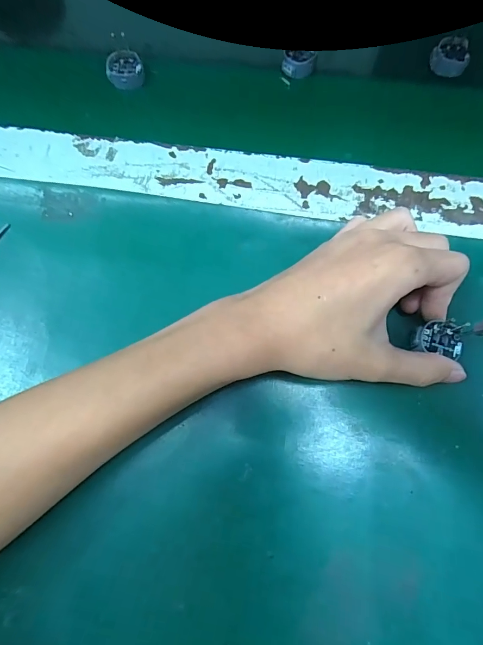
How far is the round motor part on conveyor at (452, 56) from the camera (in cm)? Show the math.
Endpoints: (450, 35), (449, 78)
Actual span ≈ 3.4 cm
Span in pixels = √((450 − 449)² + (78 − 35)²) = 43 px
Focal length ≈ 360 px
Distance from the camera = focal length × actual span / span in pixels = 360 × 3.4 / 43 = 28.5 cm
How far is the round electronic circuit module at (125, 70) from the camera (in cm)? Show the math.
Endpoints: (125, 49), (125, 90)
Actual span ≈ 3.4 cm
Span in pixels = 90 − 49 = 41 px
Distance from the camera = focal length × actual span / span in pixels = 360 × 3.4 / 41 = 29.9 cm
